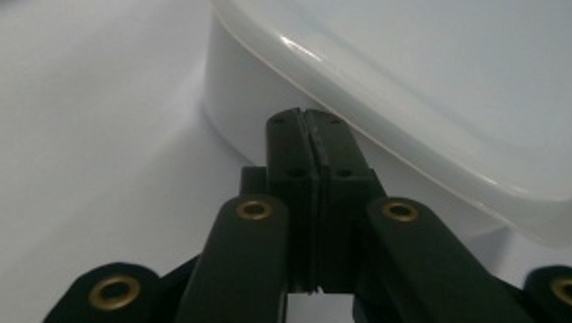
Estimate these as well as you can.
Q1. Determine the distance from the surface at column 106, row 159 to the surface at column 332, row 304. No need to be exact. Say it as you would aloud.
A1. nine centimetres

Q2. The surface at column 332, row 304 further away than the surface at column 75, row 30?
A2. no

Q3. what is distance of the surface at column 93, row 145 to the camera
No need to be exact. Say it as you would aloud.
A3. fourteen centimetres

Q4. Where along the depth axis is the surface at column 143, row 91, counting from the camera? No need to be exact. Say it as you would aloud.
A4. sixteen centimetres

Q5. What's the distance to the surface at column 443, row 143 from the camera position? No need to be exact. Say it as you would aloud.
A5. ten centimetres

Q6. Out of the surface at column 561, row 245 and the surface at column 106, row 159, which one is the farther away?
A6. the surface at column 561, row 245

